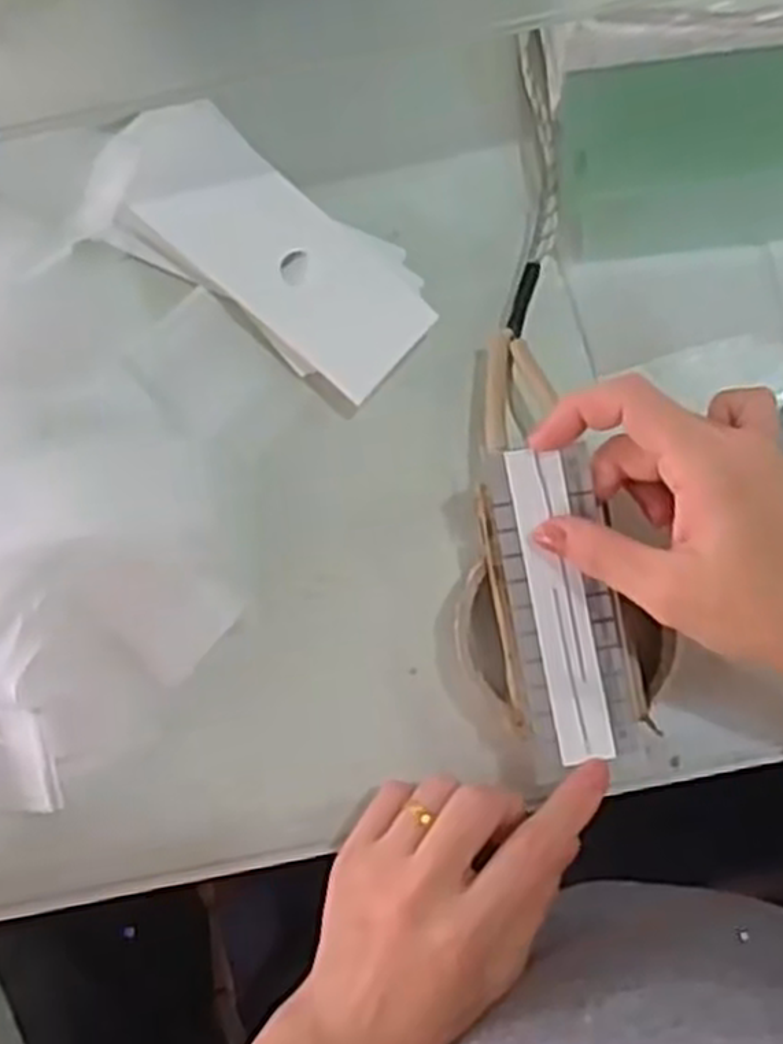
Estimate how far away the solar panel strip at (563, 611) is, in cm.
41.4
